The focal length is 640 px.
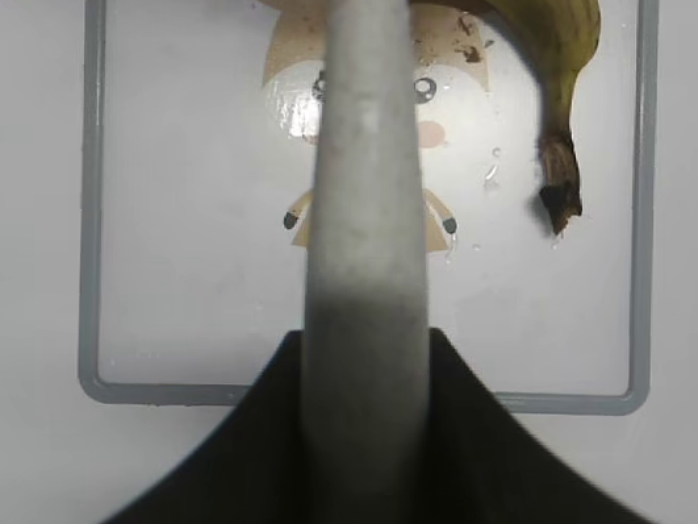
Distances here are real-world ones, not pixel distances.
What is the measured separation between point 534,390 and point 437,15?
0.153 metres

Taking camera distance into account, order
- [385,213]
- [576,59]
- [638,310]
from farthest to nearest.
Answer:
[638,310], [576,59], [385,213]

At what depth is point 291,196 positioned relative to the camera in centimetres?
25.7

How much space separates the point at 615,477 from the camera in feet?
0.857

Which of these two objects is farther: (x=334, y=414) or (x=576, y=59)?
(x=576, y=59)

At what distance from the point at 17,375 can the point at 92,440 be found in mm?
40

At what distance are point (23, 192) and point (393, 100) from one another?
0.226 meters

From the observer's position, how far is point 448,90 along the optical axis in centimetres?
25.1

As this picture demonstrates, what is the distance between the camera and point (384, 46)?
87mm

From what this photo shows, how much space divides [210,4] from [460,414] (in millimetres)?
218

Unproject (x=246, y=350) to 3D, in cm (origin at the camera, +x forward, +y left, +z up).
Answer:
(26.1, 4.1, -3.6)

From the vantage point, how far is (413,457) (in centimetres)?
8.8

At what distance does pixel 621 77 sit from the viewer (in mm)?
248

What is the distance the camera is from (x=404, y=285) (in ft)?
0.282

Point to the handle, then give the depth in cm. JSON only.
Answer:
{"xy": [363, 156], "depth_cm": 8.5}

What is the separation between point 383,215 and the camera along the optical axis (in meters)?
0.085

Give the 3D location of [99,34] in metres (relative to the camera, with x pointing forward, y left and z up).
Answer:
(0.259, 0.099, 0.090)

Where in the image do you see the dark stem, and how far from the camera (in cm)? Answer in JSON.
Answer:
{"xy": [555, 188], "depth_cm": 23.7}

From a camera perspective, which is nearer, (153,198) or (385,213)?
(385,213)
